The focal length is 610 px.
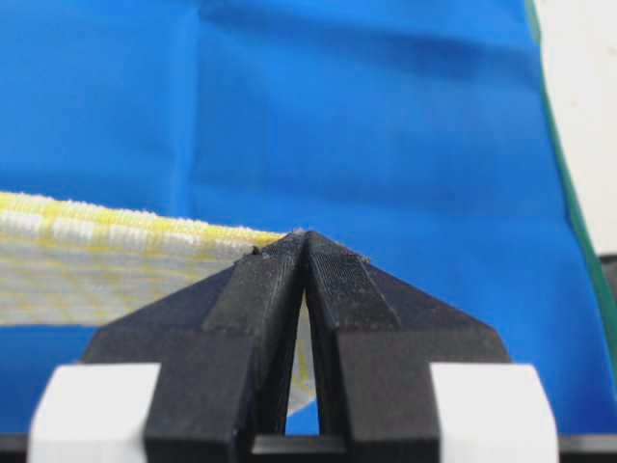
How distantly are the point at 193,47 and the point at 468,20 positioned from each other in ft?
0.698

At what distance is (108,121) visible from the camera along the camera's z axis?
1.160ft

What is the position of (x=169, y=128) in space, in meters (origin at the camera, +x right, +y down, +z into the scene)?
(-0.076, -0.058, 0.361)

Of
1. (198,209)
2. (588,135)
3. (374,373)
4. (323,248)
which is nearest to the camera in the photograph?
(374,373)

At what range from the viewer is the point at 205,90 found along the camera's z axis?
0.380 meters

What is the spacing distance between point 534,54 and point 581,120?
0.061m

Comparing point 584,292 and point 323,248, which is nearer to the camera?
point 323,248

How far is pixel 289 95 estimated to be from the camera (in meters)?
0.394

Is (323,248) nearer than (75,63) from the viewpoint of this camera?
Yes

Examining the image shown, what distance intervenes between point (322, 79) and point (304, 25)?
0.146ft

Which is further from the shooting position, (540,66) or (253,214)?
(540,66)

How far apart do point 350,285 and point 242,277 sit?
0.068 ft

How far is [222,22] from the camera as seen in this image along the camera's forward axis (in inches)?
15.90

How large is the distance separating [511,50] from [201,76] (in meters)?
0.238

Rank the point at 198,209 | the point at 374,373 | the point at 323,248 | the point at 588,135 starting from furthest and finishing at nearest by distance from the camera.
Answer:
the point at 588,135 > the point at 198,209 > the point at 323,248 > the point at 374,373

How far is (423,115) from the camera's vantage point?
41.6 centimetres

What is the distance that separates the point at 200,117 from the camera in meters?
0.370

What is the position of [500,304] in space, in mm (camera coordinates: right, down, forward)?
(122, 46, 369)

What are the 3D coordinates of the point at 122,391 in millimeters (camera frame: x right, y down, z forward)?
(-22, 20, 76)

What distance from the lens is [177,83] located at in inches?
14.83

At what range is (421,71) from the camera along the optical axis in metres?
0.431

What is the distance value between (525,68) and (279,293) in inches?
16.08

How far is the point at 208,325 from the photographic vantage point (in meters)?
0.094
